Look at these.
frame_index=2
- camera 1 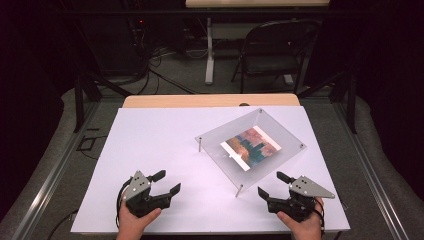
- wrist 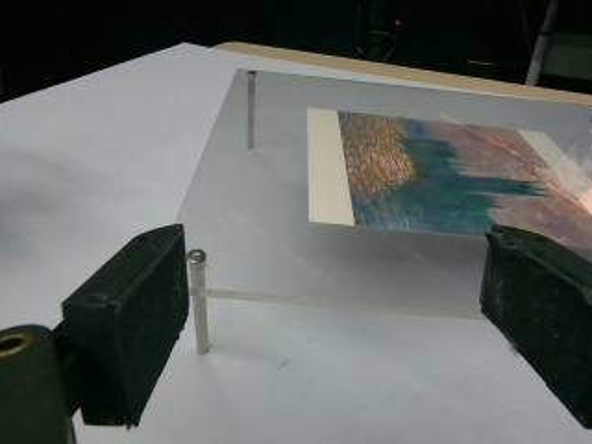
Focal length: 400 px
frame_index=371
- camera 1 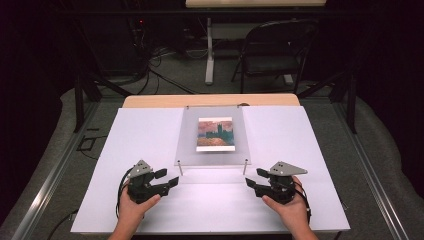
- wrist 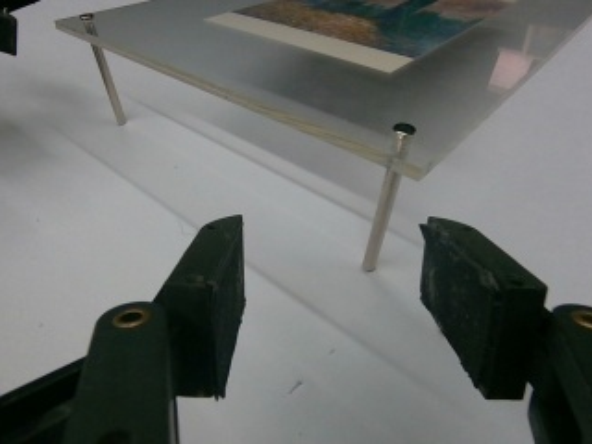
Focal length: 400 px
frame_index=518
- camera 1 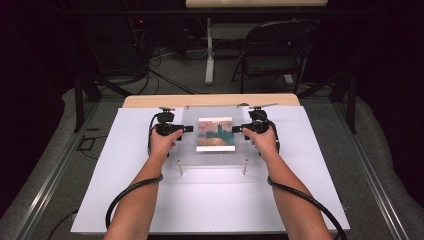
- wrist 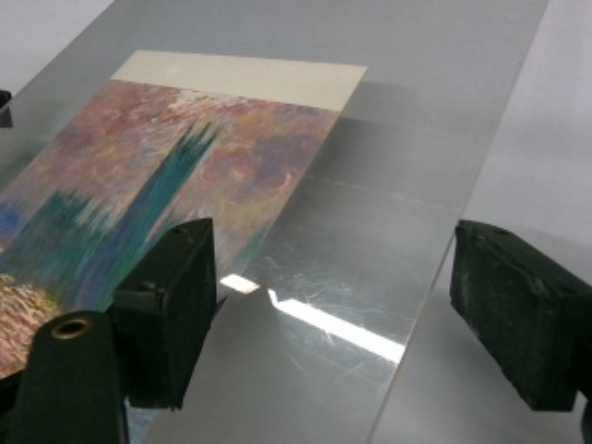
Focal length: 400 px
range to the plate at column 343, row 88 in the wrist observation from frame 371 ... 16.8 centimeters
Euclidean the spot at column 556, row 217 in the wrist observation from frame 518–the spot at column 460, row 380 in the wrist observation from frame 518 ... 5.8 centimeters
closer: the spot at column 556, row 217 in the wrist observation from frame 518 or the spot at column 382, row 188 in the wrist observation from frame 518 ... The spot at column 556, row 217 in the wrist observation from frame 518
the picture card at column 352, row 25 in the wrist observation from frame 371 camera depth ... 23.2 centimeters
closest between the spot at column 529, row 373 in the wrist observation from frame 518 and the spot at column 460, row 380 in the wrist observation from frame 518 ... The spot at column 529, row 373 in the wrist observation from frame 518
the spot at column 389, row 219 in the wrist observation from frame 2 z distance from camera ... 19.7 centimeters
